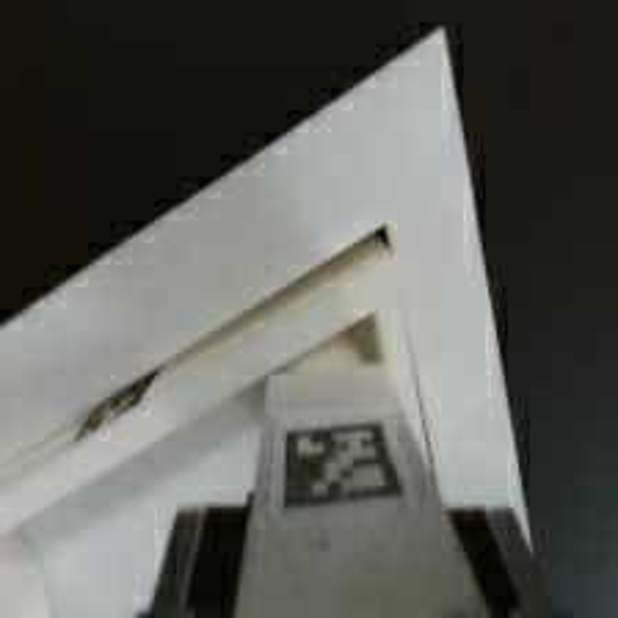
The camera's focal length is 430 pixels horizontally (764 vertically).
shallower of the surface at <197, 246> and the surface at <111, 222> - the surface at <197, 246>
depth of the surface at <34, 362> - 11.7 cm
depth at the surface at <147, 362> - 11.5 cm
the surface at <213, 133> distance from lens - 13.4 cm
